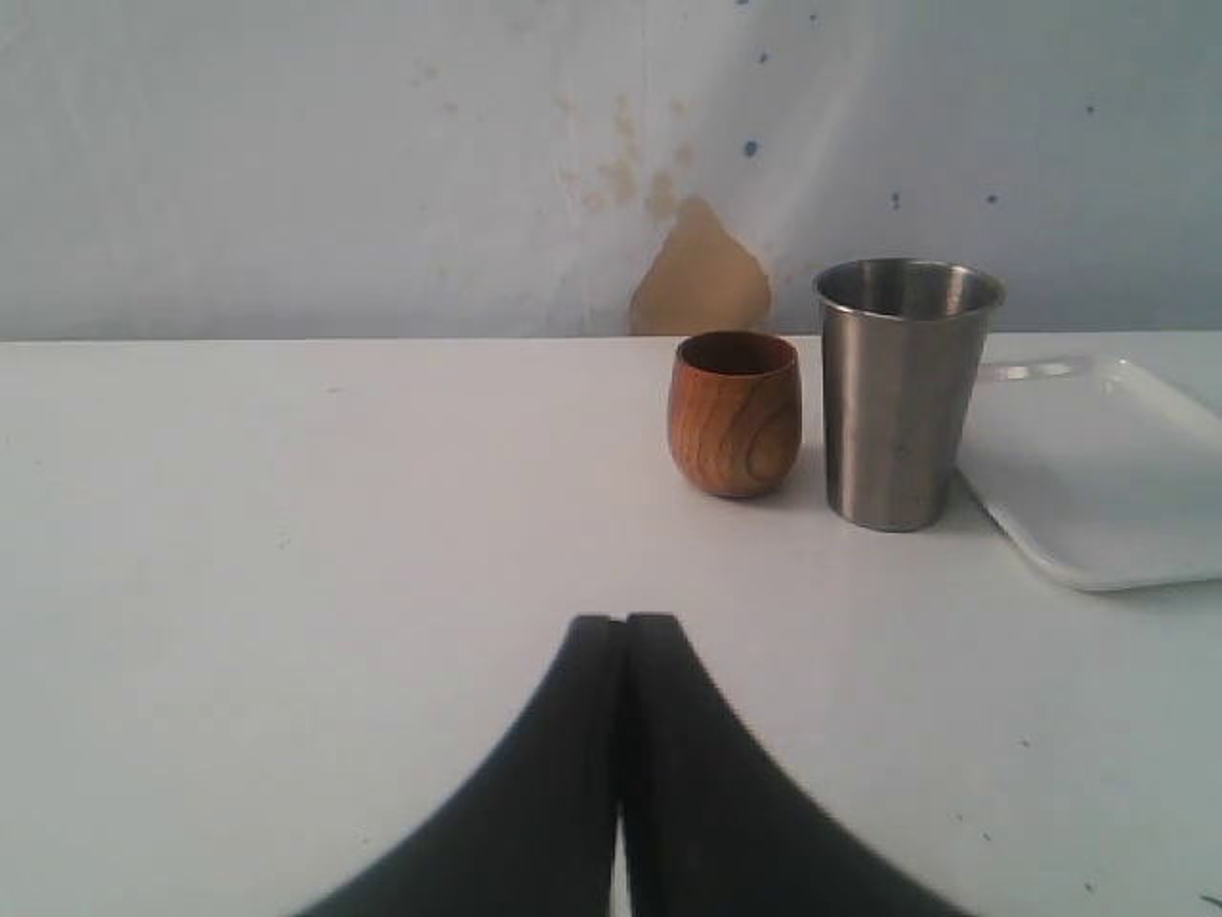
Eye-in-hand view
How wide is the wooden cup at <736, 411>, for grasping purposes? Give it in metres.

Probably around 0.069 m.

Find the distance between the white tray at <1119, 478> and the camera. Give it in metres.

Roughly 0.509 m.

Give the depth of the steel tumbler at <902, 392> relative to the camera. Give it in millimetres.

Roughly 433 mm.

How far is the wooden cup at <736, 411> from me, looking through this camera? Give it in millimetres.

Looks like 474 mm.

